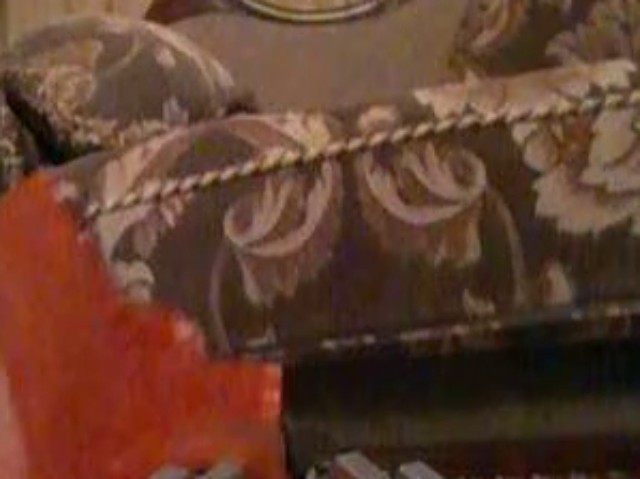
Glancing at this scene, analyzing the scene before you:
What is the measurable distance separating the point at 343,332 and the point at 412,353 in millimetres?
76

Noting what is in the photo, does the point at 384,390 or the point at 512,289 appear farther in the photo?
the point at 384,390

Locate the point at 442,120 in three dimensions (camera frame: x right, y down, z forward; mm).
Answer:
(130, -97, 780)

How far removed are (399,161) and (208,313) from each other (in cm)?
24.5

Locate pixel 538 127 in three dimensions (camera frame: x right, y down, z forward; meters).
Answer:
(0.226, -0.089, 0.761)

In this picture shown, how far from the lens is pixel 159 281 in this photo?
0.784 meters

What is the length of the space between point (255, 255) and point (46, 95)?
1.248ft

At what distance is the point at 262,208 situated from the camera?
0.782 metres

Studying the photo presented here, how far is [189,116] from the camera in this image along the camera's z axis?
39.51 inches

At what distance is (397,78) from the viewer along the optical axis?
5.257ft

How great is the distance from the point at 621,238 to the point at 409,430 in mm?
287

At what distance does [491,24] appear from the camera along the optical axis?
1.397 meters

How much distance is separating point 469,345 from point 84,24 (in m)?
0.650

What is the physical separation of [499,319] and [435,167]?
0.136 meters

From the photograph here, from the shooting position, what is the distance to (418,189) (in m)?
0.765

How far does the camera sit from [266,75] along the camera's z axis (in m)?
1.662

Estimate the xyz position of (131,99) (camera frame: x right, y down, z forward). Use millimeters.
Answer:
(-263, -146, 942)

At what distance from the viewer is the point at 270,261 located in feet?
2.544

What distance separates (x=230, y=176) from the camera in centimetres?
79.2

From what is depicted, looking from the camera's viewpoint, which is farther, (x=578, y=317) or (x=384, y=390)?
(x=384, y=390)
